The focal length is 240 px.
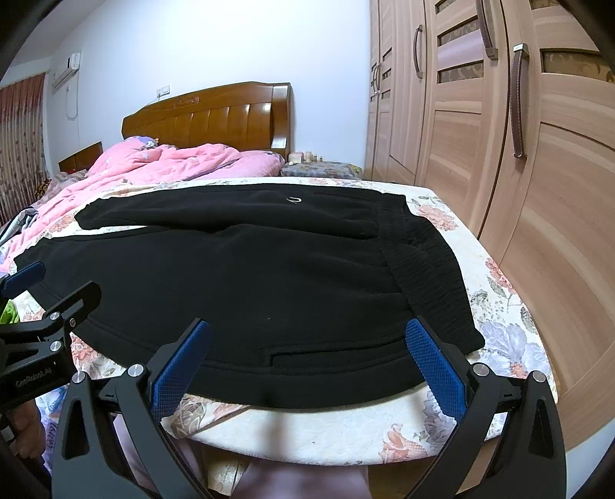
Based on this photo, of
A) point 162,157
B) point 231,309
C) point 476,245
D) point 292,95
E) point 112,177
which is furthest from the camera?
point 292,95

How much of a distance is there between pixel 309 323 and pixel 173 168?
3.962ft

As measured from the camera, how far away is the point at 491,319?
0.206 metres

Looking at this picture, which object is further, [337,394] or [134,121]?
[134,121]

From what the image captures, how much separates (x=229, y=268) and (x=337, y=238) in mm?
140

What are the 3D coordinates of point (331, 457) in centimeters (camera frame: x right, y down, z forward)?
(1.5, 13.8, 11.7)

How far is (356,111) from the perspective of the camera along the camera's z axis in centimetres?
156.6

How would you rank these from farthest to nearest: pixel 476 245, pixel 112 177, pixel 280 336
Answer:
pixel 112 177
pixel 476 245
pixel 280 336

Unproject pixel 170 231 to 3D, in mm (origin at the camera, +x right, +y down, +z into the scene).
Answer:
(-229, -38, 344)

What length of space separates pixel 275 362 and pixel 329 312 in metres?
0.068

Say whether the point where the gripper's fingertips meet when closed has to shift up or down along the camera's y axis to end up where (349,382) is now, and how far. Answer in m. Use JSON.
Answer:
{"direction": "down", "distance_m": 0.059}

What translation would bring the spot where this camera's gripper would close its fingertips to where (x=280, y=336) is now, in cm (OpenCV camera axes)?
(-2.5, 3.2, 6.1)

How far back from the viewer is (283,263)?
0.865 ft

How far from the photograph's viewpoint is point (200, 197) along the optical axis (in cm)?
44.4

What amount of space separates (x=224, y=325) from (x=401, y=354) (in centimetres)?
15.5

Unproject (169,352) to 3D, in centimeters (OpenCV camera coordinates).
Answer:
(-5.5, 3.9, 7.6)

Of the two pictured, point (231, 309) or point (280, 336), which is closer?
point (280, 336)

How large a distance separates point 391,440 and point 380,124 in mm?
1394

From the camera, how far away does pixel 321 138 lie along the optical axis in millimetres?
1726

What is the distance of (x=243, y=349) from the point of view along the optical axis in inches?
7.04

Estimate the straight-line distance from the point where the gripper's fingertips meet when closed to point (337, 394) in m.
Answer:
0.071

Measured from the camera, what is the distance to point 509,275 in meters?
0.260

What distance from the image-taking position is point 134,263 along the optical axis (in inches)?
10.90

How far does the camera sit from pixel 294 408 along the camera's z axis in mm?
145

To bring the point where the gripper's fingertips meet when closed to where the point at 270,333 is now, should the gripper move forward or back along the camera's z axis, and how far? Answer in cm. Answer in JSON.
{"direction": "forward", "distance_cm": 6.3}

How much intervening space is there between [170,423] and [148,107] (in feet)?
8.297

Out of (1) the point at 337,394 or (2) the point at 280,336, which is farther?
(2) the point at 280,336
